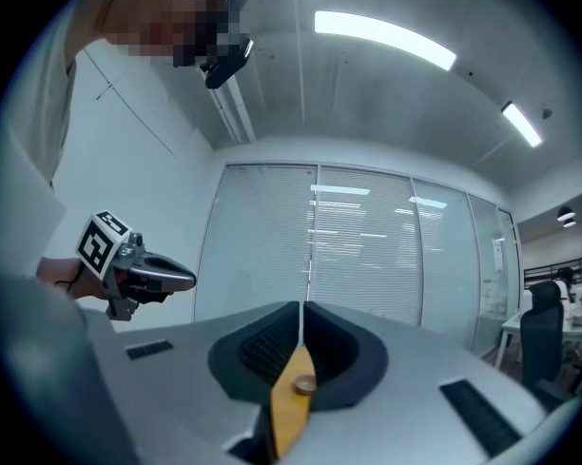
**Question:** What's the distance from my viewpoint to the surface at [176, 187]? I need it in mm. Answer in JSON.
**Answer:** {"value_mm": 1195}

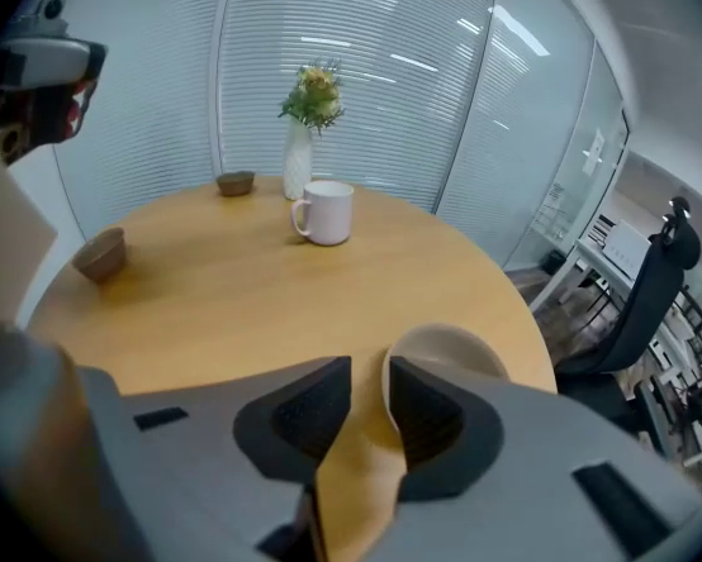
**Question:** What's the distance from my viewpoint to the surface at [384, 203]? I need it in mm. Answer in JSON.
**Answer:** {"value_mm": 540}

